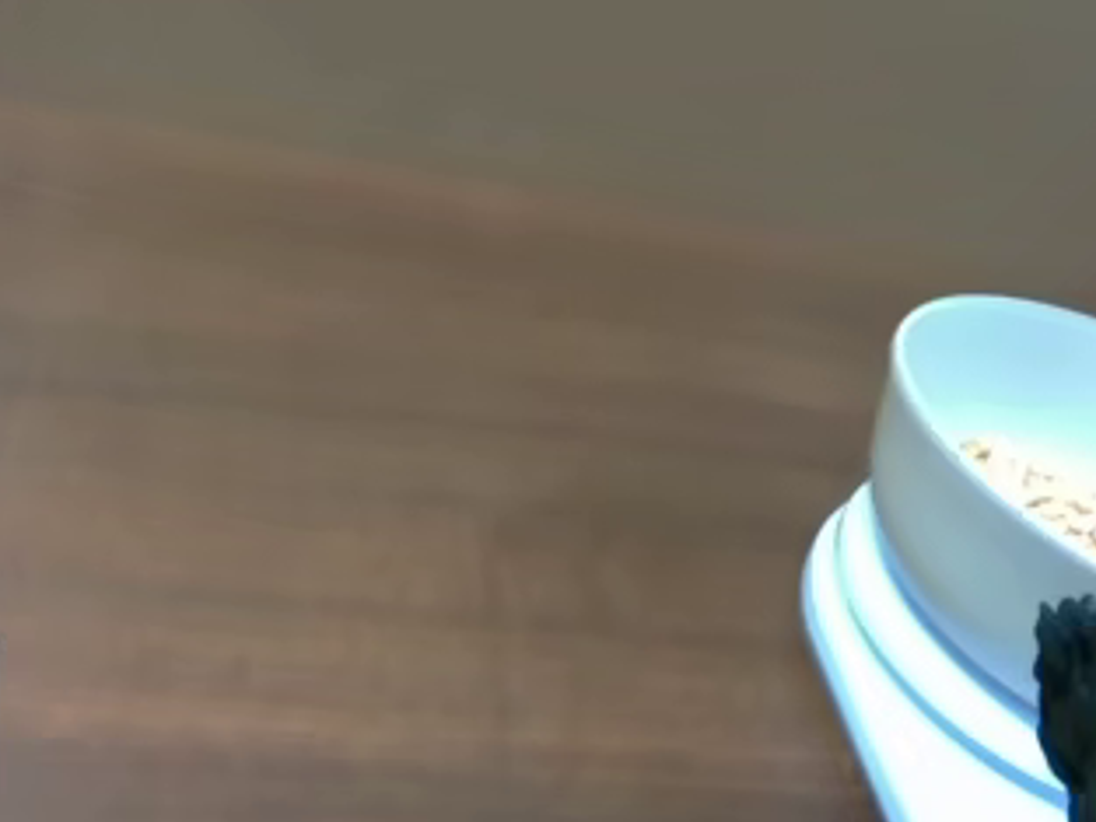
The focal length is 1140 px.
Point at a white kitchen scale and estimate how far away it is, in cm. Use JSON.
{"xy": [940, 725], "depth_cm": 32.3}
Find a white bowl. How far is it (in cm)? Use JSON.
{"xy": [1024, 372], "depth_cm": 41.3}
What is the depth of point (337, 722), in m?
0.304
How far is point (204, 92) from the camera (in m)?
0.596
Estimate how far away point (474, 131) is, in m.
0.627
